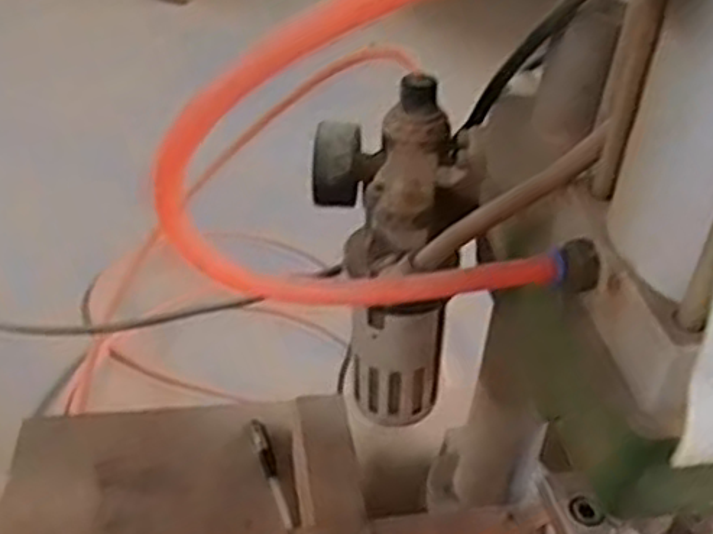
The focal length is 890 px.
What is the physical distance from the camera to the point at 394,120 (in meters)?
0.52

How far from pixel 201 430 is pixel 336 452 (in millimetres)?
152

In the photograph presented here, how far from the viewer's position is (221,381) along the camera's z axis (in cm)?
143.0

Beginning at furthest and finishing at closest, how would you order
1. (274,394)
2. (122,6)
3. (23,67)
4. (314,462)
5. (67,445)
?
(122,6) → (23,67) → (274,394) → (67,445) → (314,462)

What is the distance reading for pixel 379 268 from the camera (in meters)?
0.44

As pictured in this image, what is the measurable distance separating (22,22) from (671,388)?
2484 millimetres

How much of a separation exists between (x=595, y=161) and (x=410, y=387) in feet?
0.63

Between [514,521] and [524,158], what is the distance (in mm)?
241

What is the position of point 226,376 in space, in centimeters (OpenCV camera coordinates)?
(-20.7, 17.5, 142.9)

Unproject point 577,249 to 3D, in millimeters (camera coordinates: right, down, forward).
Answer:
(89, -7, 353)

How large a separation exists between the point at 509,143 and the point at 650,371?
8.25 inches

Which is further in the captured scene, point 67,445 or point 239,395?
point 239,395

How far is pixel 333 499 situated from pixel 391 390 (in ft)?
0.59

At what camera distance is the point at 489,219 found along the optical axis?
39.3 centimetres

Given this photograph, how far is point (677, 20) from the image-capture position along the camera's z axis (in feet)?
0.97

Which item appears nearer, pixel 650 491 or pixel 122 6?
pixel 650 491

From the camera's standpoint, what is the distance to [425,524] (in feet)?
1.88

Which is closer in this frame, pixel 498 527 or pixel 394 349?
pixel 394 349

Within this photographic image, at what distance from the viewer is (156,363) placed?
1.41 m

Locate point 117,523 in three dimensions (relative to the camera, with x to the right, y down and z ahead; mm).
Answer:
(-190, 204, 721)

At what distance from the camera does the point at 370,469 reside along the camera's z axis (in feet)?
2.53

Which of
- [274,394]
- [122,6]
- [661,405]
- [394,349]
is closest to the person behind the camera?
[661,405]

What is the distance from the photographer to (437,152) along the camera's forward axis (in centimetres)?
51.3
